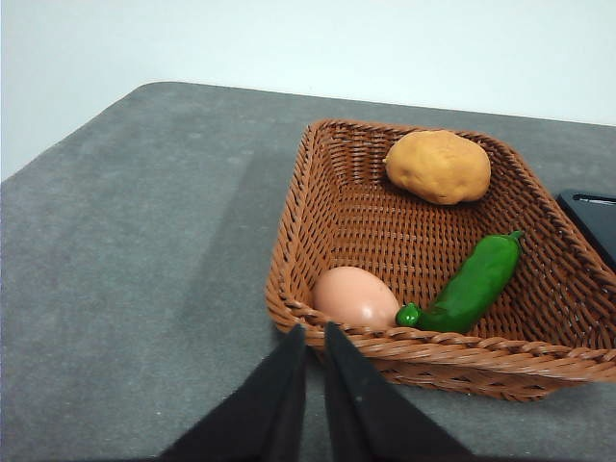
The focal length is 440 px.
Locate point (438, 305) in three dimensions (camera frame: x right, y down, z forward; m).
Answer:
(0.072, 0.043, 0.255)

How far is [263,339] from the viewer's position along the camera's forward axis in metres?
0.271

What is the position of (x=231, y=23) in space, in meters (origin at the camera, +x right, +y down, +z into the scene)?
(-0.125, -0.312, 0.658)

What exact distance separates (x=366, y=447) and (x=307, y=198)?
0.826ft

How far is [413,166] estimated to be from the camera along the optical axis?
37.9 cm

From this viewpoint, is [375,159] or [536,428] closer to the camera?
[536,428]

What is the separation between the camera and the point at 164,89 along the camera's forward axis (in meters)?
0.675

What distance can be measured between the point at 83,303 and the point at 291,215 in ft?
0.481

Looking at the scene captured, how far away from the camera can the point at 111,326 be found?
27.0 centimetres

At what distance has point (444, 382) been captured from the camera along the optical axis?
0.794ft

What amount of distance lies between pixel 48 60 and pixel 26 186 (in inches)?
15.04

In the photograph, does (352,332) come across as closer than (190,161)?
Yes

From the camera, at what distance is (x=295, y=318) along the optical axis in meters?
0.205

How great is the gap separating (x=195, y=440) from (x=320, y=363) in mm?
197

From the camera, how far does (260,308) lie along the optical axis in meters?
0.294

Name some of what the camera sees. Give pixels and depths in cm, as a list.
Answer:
- green pepper (473, 283): 27.3 cm
- egg (354, 296): 24.1 cm
- wicker basket (332, 208): 37.7 cm

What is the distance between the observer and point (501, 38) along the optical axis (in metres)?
0.655

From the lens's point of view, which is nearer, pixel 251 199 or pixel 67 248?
pixel 67 248
